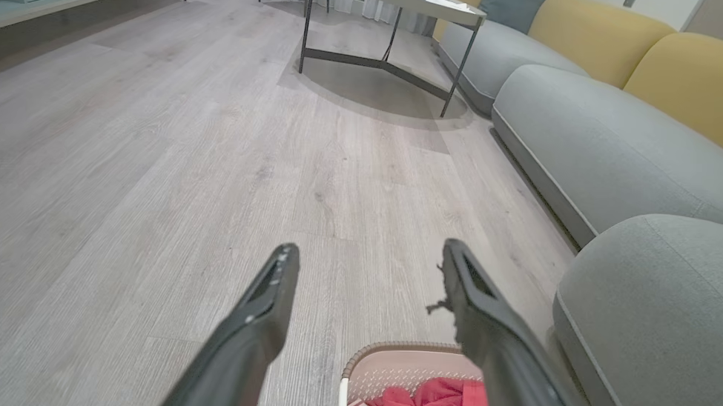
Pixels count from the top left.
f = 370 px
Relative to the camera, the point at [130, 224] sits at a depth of 0.8 m.
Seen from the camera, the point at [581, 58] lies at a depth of 2.1 m.
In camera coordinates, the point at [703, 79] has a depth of 1.4 m.
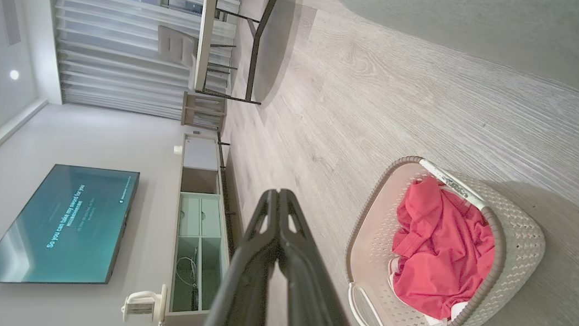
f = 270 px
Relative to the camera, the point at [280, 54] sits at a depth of 1.7 m.
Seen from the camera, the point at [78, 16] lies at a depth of 3.3 m.
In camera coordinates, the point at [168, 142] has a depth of 3.8 m.
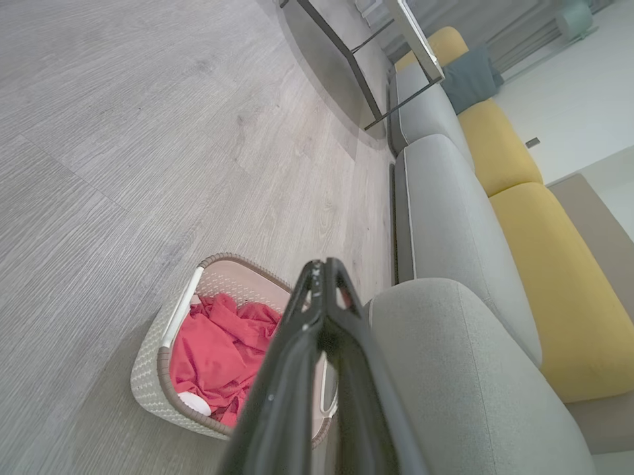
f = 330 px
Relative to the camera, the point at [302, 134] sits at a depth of 1.2 m.
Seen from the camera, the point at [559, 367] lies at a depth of 1.3 m.
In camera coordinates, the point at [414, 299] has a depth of 0.7 m.
